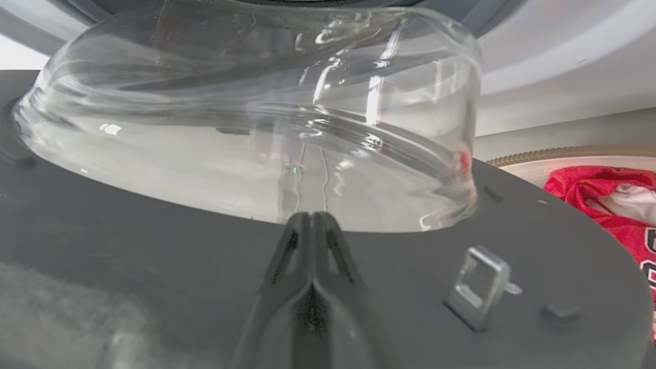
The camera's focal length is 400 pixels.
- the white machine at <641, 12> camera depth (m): 0.259
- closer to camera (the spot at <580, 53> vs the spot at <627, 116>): spot at <580, 53>
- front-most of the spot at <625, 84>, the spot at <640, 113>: spot at <625, 84>
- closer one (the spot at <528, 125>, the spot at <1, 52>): spot at <1, 52>
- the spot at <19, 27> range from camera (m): 0.322
